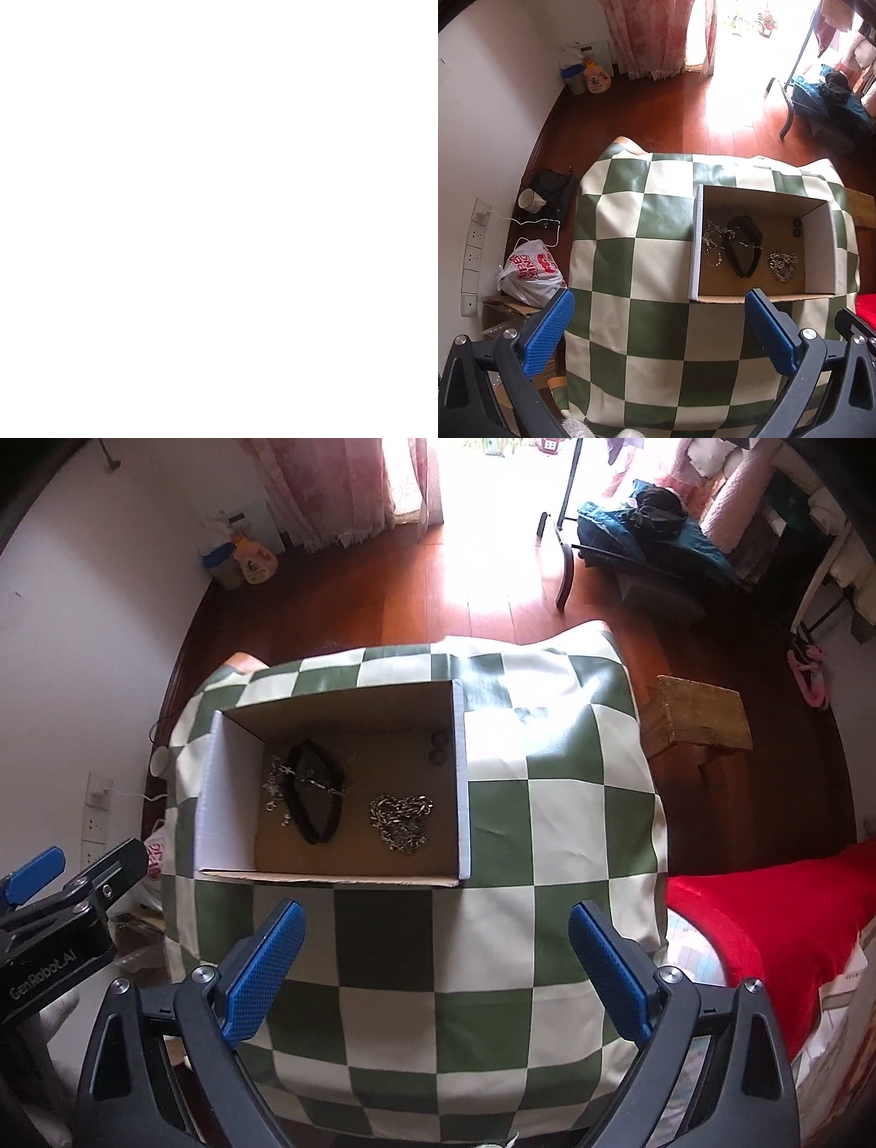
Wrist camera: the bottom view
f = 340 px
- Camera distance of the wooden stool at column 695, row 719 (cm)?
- about 53.2 cm
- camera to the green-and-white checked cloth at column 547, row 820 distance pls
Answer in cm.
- about 24.5 cm
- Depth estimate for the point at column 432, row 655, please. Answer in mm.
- about 325 mm
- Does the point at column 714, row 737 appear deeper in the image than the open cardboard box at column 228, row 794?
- yes
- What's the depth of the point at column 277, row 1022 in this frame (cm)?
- about 22.9 cm
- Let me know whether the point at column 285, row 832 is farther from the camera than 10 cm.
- yes
